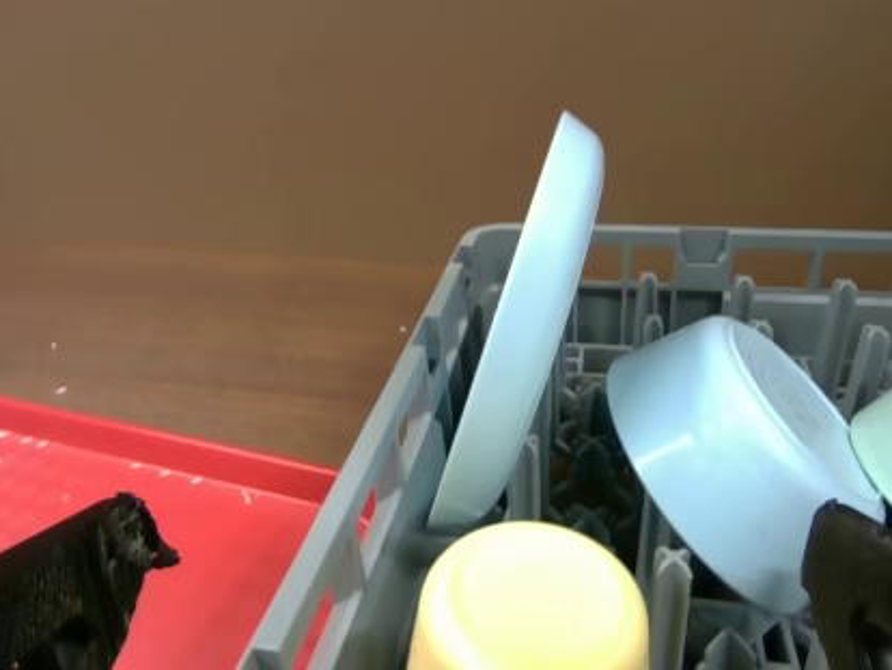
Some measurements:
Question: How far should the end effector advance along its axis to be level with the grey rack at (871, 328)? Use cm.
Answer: 26.5 cm

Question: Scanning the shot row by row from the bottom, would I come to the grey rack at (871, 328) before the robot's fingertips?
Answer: no

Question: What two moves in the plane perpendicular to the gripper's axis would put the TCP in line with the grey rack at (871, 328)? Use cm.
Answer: 21.6 cm to the right, 11.1 cm down

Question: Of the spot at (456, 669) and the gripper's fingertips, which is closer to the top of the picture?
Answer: the gripper's fingertips

